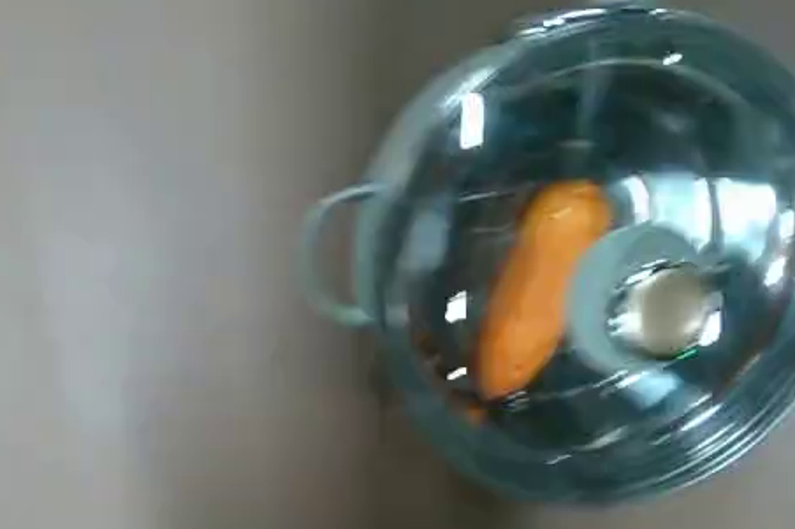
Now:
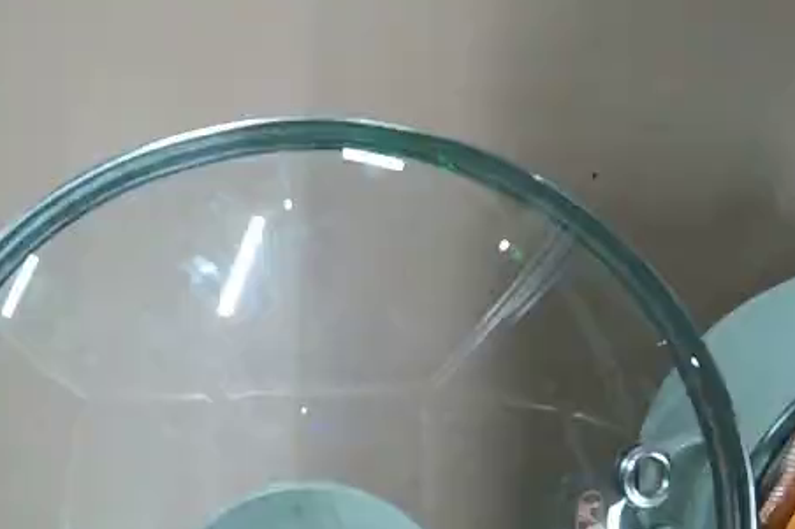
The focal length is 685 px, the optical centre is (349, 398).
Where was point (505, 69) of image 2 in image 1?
out of view
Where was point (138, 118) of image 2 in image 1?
out of view
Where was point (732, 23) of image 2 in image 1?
out of view
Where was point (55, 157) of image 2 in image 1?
out of view
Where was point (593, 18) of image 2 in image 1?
out of view
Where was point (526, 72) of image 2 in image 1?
out of view
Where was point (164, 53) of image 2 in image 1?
out of view
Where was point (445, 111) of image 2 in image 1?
out of view
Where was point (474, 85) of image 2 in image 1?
out of view
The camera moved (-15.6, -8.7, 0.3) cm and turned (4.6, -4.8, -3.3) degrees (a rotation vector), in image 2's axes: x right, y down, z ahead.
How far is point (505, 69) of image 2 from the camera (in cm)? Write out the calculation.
Match in image 1: out of view, so can't triangulate
Depth by eye: about 40.1 cm
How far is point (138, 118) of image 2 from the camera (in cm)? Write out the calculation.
Match in image 1: out of view, so can't triangulate
Depth by eye: about 42.3 cm
